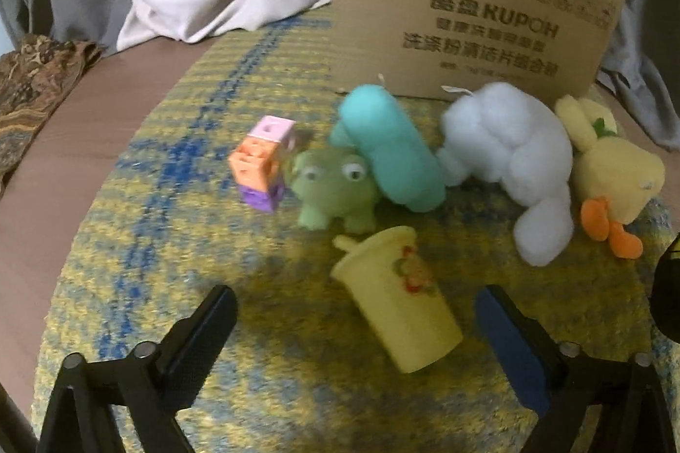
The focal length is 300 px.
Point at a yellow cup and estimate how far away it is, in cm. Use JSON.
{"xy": [396, 292], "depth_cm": 11.2}
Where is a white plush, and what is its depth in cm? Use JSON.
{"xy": [504, 136], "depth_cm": 14.6}
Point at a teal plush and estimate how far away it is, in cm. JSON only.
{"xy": [374, 125], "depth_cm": 13.3}
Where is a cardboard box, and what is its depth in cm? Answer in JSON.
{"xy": [437, 2], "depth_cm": 16.5}
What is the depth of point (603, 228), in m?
0.138
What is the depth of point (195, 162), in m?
0.194
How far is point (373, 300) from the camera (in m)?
0.115
